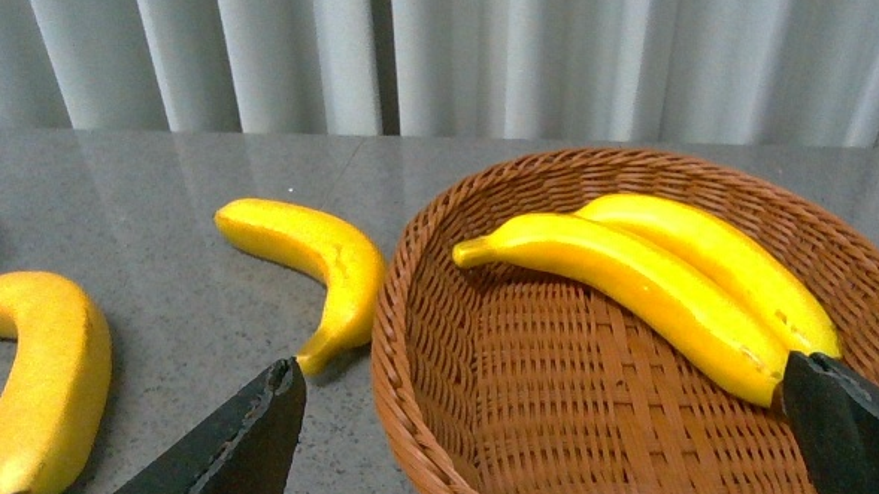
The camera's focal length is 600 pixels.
Suppose a robot drags the basket at pixel (582, 460) a little to the right. Relative to the image, is that toward the centre or away from the centre?
away from the centre

If I push the banana at pixel (57, 382) from its right side, will it move toward the centre or away from the centre of the photo?
away from the centre

